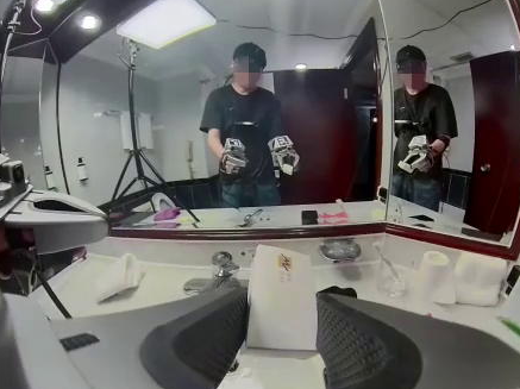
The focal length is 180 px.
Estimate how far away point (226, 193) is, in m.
1.174
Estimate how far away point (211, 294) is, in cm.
8.8
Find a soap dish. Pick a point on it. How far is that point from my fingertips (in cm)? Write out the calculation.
Where the fingertips would meet: at (272, 284), depth ~ 10.7 cm
Soap dish: at (340, 250), depth ~ 44.9 cm
Forward = object depth - fingertip depth = 44.9 - 10.7 = 34.2 cm
Right of the fingertips ~ 15.8 cm
Down from the fingertips ~ 7.9 cm
Distance = sqrt(forward**2 + right**2 + down**2) = sqrt(34.2**2 + 15.8**2 + 7.9**2) = 38.5 cm
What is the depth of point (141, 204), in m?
1.466
